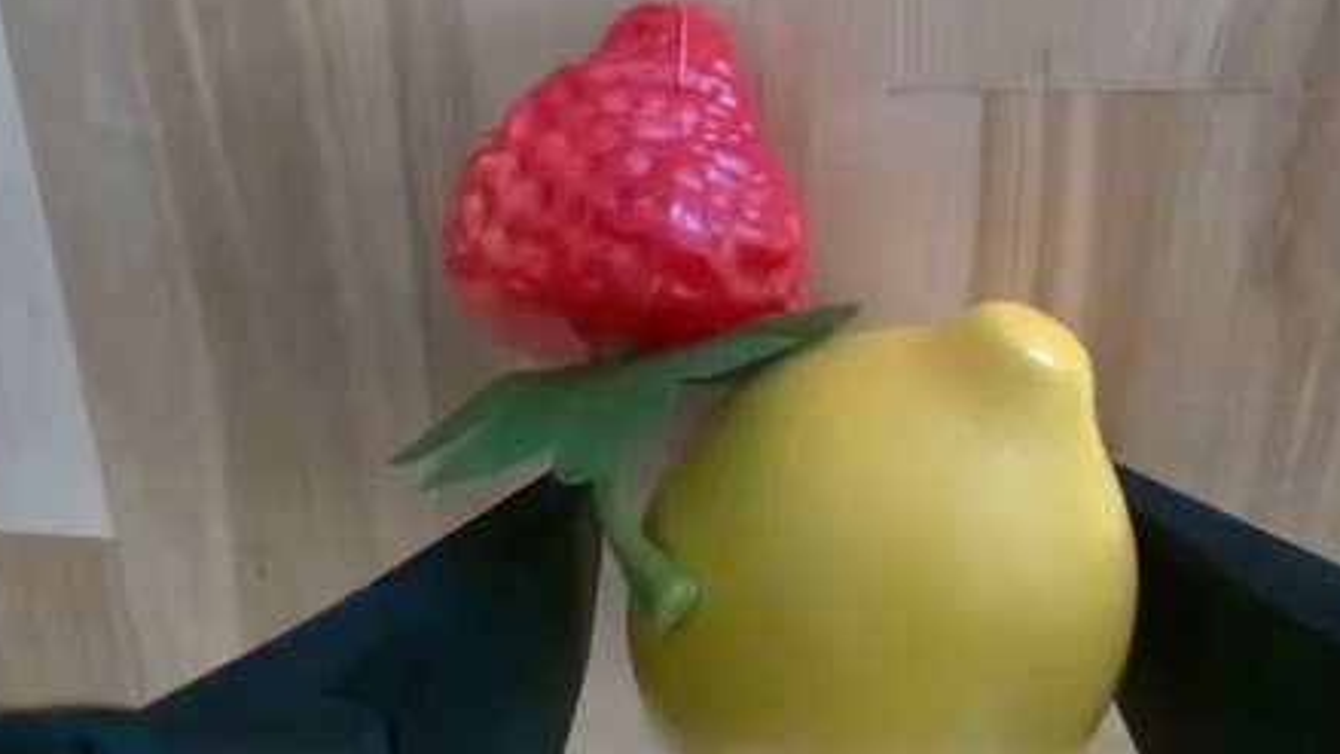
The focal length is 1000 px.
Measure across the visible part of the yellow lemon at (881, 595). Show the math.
Actual span: about 4.2 cm
Endpoints: (631, 639), (1133, 551)
Apparent span = sqrt((1133 - 631)^2 + (639 - 551)^2) = 510 px
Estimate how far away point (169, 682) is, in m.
0.131
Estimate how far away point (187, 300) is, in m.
0.114
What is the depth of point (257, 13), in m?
0.103
